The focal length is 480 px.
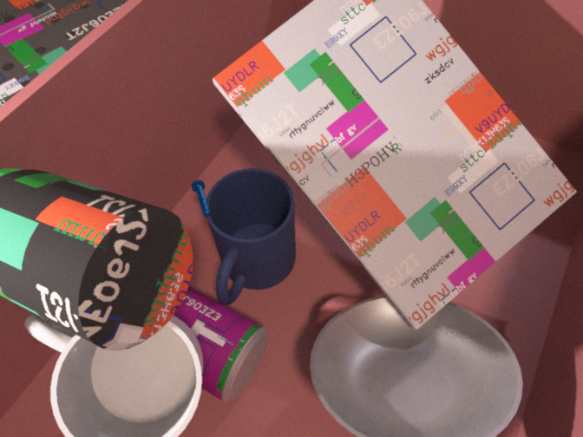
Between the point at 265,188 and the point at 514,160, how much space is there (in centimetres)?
21.0

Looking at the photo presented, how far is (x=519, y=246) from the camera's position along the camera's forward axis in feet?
1.576

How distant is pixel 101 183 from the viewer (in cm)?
39.4

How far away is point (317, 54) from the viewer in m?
0.371

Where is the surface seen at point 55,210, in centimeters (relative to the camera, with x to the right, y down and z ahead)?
(-11.7, -0.4, 23.7)

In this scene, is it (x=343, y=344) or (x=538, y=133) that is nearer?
(x=343, y=344)

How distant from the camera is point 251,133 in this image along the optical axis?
568 millimetres

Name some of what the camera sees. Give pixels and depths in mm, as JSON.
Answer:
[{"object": "mug", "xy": [123, 382], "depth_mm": 351}, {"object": "bolt", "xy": [199, 189], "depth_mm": 408}, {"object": "bowl", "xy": [415, 373], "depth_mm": 352}, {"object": "book", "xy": [396, 145], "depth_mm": 372}]

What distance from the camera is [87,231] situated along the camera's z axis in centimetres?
22.3

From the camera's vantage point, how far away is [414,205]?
0.371 m

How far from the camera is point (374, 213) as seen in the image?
36.8 centimetres

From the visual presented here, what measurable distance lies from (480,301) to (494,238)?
102 mm

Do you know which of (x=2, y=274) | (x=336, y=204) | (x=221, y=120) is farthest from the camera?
(x=221, y=120)

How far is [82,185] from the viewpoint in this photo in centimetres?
26.3

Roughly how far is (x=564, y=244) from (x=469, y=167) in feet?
0.604

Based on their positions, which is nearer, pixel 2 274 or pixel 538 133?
pixel 2 274

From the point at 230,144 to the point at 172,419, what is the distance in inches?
12.72

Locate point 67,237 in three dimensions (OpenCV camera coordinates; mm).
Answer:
(-105, 9, 224)
